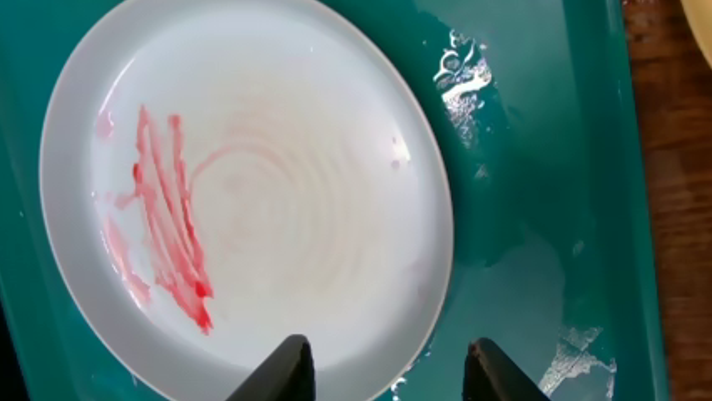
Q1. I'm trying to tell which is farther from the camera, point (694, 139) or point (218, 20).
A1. Point (218, 20)

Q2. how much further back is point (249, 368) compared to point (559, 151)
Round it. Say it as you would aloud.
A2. Seven centimetres

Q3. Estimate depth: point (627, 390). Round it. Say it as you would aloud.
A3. Twenty centimetres

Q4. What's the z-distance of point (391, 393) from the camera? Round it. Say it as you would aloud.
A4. Twenty-four centimetres

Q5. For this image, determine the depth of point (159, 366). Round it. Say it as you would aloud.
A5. Twenty-six centimetres

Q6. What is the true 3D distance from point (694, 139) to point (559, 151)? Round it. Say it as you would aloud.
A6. Four centimetres

